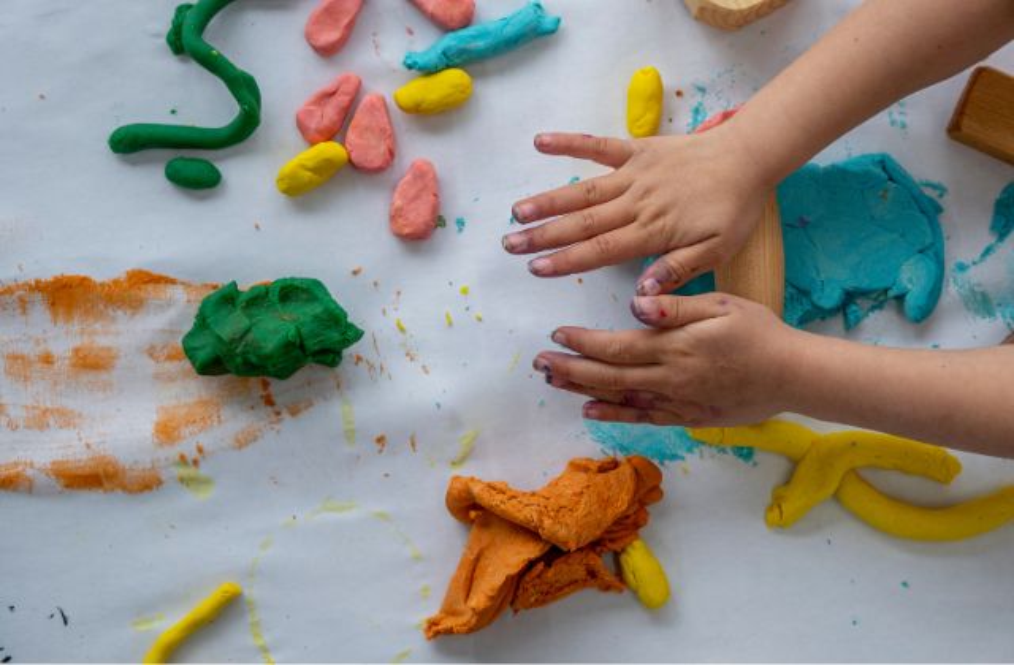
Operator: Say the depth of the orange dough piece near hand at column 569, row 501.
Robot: Maybe 26.3 inches.
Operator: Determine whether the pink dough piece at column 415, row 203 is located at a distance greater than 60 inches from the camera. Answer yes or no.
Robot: No
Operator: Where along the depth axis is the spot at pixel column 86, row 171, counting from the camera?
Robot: Close to 27.4 inches.
